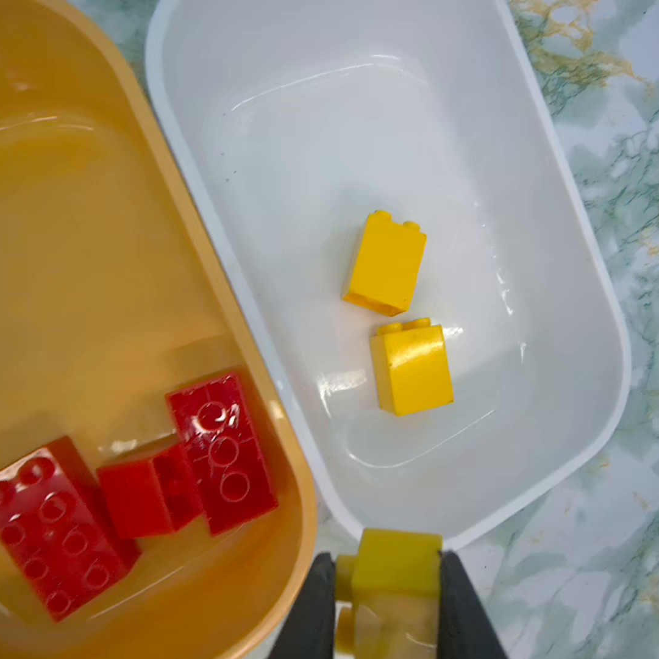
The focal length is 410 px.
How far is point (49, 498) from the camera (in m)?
0.169
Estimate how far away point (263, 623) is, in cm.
14.9
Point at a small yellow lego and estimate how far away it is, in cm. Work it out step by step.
Position in the image: (381, 285)
Opposite edges: (356, 254), (417, 273)
Apparent size = √((417 - 356)² + (273 - 254)²) = 64 px
Physical size ≈ 3.1 cm
Depth = focal length · physical size / apparent size = 410 · 3.1 / 64 = 19.9 cm
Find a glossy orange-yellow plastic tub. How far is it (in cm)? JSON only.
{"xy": [3, 293], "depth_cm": 18.7}
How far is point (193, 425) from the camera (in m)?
0.184
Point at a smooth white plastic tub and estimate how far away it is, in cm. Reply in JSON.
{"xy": [332, 110], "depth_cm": 23.0}
